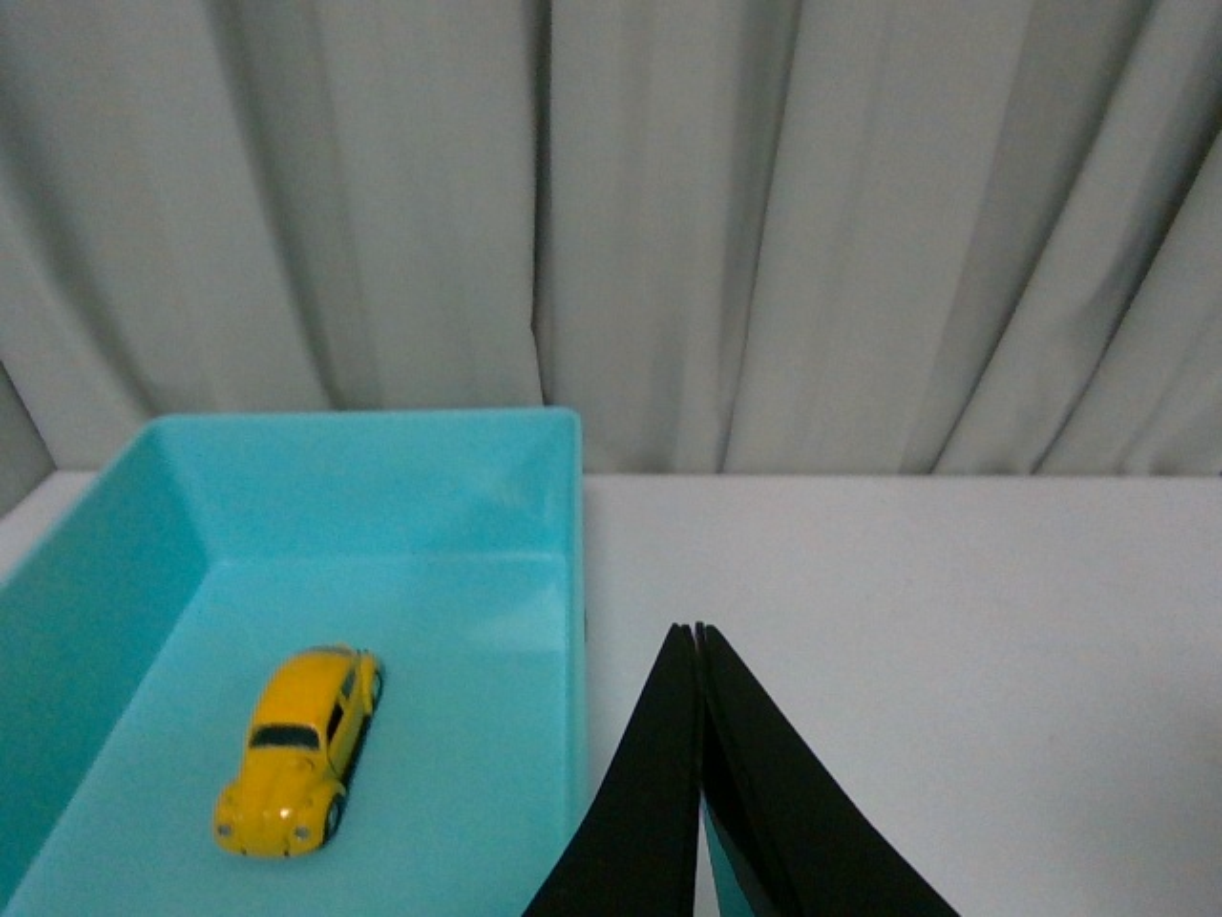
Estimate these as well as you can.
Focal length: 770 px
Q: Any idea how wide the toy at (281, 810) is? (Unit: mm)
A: About 47 millimetres, judging by the image.
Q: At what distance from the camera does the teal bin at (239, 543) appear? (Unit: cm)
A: 46.9 centimetres.
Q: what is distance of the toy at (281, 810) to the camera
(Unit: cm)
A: About 30.4 centimetres.
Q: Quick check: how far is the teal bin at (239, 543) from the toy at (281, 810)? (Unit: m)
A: About 0.213 metres apart.
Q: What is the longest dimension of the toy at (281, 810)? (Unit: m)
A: It's about 0.093 metres long.
